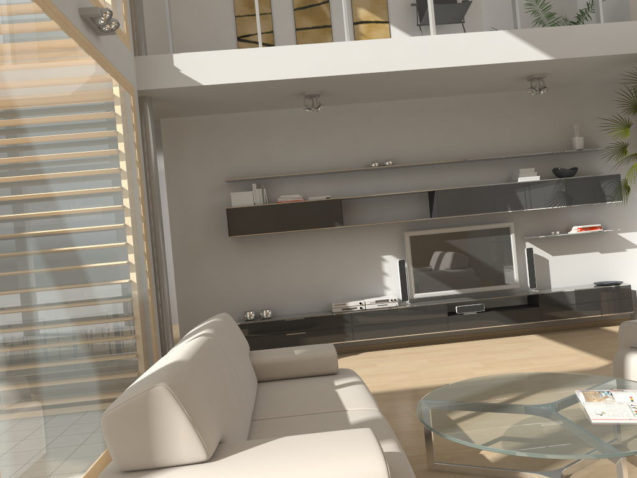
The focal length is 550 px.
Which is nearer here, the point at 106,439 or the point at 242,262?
the point at 106,439

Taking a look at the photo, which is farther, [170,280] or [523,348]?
[170,280]

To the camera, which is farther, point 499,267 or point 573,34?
point 499,267

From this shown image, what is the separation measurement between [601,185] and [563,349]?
1915 millimetres

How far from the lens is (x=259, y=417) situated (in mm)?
2619

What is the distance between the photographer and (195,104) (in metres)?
5.52

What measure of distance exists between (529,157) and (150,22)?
174 inches

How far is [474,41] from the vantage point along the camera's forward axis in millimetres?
5047

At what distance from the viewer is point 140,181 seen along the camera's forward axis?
15.4 feet

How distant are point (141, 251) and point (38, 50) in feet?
6.51

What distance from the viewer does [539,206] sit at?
5889 mm

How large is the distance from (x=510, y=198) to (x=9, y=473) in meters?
5.11

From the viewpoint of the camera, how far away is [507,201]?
5.87 meters

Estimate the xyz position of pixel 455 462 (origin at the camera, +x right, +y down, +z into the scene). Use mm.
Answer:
(726, 1180, 2920)

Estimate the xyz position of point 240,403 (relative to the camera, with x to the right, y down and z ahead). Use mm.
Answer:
(-338, 710, 2390)

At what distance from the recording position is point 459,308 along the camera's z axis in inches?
230

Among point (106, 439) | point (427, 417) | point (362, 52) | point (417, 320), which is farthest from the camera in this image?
point (417, 320)

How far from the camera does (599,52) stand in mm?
5114

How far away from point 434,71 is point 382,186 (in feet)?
4.68

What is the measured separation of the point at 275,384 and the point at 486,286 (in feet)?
11.7

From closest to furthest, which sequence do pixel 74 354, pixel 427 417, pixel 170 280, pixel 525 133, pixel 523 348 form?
pixel 427 417 < pixel 74 354 < pixel 523 348 < pixel 525 133 < pixel 170 280

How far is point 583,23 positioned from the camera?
662cm

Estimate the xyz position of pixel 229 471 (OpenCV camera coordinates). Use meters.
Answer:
(-0.27, 0.70, 1.65)
